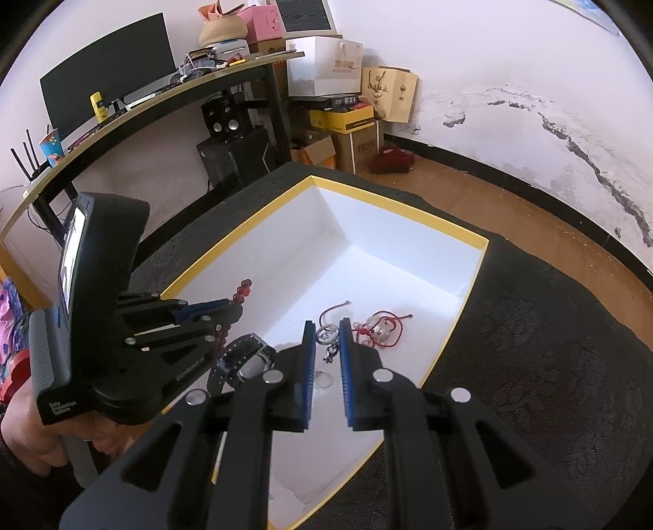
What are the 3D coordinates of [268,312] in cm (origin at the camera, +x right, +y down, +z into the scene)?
(-7.6, 5.9, 31.2)

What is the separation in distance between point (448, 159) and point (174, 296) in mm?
1605

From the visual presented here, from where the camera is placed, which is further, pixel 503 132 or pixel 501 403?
pixel 503 132

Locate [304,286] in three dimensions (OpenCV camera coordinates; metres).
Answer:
(-0.031, 0.026, 0.333)

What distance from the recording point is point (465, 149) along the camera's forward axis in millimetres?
1211

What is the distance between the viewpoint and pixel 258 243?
30.1cm

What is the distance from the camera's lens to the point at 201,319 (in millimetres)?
159

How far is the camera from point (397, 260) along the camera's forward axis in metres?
0.32

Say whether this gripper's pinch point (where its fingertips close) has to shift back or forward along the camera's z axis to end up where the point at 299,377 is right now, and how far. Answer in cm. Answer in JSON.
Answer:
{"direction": "back", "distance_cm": 4.7}

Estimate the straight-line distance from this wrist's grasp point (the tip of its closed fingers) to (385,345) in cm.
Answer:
15.5

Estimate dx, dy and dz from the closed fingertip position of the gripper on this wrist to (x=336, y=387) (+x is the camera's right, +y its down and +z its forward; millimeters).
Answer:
(9, 91, 113)

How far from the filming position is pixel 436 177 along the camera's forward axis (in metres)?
1.29

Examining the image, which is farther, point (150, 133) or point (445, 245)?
point (150, 133)

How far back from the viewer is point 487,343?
0.799 feet

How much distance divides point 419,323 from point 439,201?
3.484 ft

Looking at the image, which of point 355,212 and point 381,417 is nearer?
point 381,417

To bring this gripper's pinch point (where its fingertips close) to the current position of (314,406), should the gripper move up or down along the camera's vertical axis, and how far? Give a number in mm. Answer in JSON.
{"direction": "down", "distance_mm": 108}

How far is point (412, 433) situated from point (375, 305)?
0.25 metres

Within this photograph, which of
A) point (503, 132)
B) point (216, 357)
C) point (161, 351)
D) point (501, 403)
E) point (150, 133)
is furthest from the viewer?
point (503, 132)

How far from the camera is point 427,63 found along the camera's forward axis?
38.36 inches

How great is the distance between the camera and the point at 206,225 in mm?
465

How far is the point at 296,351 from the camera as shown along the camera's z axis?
97 mm

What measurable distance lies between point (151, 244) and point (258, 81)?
3.591 ft

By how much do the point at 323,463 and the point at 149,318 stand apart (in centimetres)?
20.4

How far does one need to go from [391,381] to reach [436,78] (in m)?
1.57

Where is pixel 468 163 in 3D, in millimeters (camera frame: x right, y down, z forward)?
(857, -628, 1248)

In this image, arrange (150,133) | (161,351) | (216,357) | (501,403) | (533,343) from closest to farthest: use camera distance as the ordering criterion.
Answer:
(161,351) < (216,357) < (501,403) < (533,343) < (150,133)
